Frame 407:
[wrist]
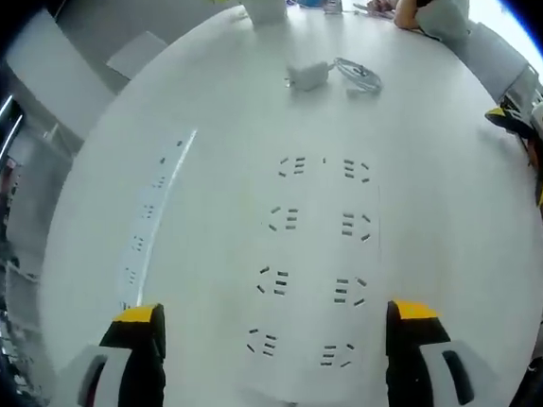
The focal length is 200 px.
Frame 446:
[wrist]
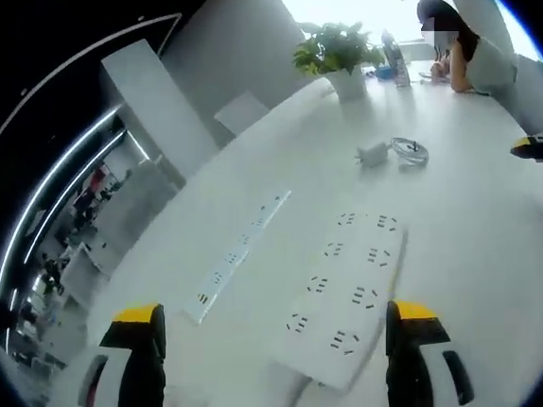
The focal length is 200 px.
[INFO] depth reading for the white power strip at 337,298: 16.5 cm
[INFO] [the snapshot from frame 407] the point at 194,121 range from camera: 24.3 cm
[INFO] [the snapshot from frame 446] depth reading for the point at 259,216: 34.6 cm
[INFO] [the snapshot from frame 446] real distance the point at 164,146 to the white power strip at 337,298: 256.6 cm
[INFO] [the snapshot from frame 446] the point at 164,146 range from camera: 217.4 cm
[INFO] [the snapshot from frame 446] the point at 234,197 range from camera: 42.8 cm
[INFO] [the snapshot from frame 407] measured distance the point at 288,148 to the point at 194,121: 14.2 cm
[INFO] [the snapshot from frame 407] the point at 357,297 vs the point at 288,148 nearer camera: the point at 357,297
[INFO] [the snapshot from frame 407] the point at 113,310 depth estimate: 15.7 cm
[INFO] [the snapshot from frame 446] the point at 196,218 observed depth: 43.4 cm
